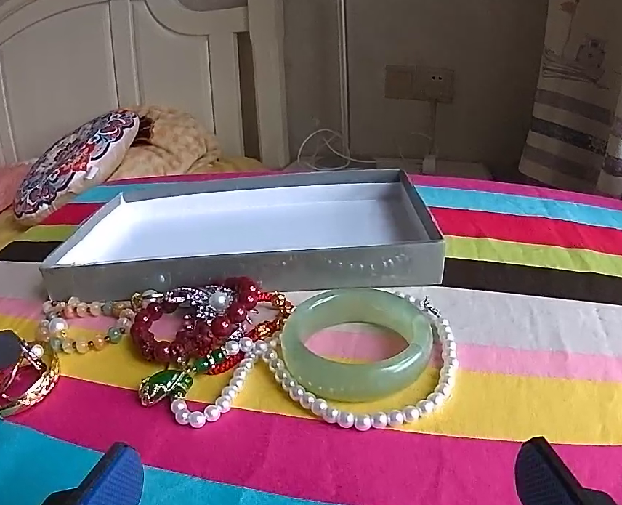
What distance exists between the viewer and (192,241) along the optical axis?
0.376 m

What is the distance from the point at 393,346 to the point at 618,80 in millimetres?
758

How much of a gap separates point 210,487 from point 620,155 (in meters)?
0.666

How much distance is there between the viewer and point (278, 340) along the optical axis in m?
0.245

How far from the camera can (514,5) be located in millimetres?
921

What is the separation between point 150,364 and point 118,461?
15.4 cm

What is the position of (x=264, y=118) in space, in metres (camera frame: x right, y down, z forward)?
(-0.125, -0.359, 1.162)

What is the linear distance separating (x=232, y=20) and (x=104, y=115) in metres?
0.406

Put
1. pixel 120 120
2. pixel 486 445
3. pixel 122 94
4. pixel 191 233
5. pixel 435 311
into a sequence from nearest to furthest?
pixel 486 445 < pixel 435 311 < pixel 191 233 < pixel 120 120 < pixel 122 94

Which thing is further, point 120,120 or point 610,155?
point 120,120

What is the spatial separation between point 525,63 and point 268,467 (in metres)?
1.139

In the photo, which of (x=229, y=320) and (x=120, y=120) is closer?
(x=229, y=320)

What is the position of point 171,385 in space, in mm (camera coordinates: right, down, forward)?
(-70, 64, 209)

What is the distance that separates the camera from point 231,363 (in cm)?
23.1

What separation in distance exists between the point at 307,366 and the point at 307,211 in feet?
0.765

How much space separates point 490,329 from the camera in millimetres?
247

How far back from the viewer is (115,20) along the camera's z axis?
1.124 metres

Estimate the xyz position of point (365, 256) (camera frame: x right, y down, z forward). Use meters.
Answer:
(0.035, 0.003, 0.284)

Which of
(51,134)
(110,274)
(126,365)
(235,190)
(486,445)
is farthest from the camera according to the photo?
(51,134)

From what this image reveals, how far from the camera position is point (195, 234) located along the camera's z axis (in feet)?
1.280

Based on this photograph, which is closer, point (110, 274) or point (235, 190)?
point (110, 274)

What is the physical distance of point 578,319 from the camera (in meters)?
0.250

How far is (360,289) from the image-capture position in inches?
10.42
